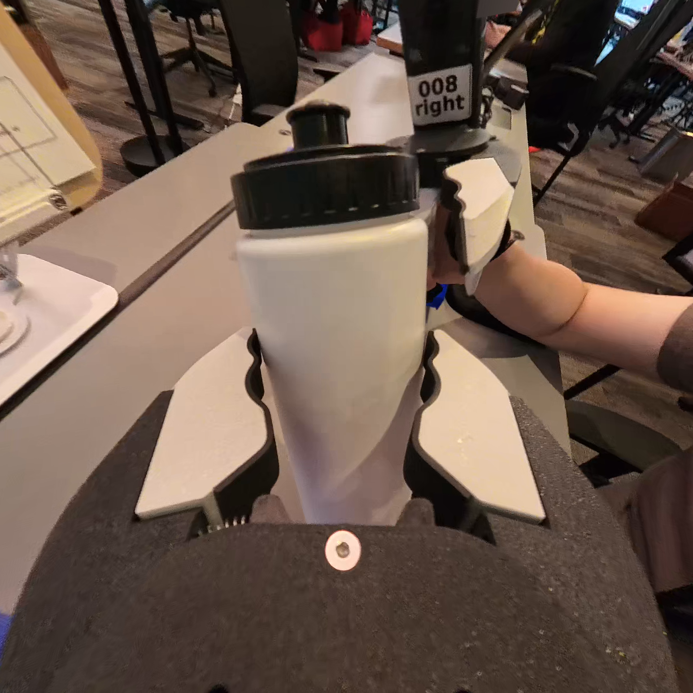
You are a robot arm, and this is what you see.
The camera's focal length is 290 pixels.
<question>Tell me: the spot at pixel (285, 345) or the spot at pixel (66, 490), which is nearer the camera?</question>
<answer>Comparing the spot at pixel (285, 345) with the spot at pixel (66, 490), the nearer to the camera is the spot at pixel (285, 345).</answer>
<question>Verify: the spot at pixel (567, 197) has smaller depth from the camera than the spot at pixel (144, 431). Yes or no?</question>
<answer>No.</answer>
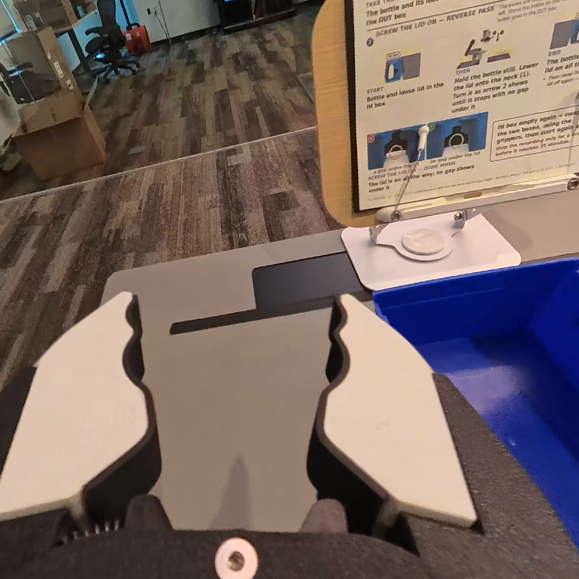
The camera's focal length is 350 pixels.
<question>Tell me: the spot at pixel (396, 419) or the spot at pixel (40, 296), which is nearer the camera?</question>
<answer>Comparing the spot at pixel (396, 419) with the spot at pixel (40, 296), the nearer to the camera is the spot at pixel (396, 419).</answer>
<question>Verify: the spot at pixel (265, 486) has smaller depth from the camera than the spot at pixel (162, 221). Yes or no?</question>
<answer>Yes.</answer>
